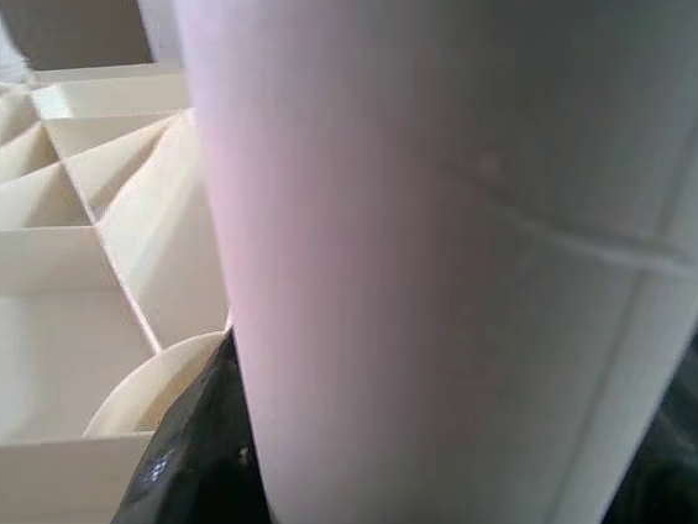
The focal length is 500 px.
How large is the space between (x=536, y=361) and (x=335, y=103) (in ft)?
0.101

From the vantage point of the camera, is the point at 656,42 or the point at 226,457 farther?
the point at 226,457

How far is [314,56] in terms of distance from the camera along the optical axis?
0.038 m

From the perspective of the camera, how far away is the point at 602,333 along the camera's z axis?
1.95 inches

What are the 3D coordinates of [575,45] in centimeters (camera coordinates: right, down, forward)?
(1.7, -1.6, 3.6)

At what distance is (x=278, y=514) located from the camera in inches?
2.38

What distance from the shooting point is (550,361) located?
0.048m

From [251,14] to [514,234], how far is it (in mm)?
28

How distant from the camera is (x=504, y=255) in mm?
43

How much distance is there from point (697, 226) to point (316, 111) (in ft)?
0.129

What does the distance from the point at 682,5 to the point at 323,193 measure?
3.1 centimetres

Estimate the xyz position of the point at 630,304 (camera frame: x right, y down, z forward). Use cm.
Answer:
(2.8, 0.4, 4.9)

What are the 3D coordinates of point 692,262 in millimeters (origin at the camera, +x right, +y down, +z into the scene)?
(36, 0, 52)

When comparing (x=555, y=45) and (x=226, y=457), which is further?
(x=226, y=457)

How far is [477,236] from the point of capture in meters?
0.042

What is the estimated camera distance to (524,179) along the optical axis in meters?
0.040

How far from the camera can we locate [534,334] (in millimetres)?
46

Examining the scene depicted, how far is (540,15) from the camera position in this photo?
3.5 cm

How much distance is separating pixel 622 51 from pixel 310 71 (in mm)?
23

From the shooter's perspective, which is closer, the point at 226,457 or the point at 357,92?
the point at 357,92
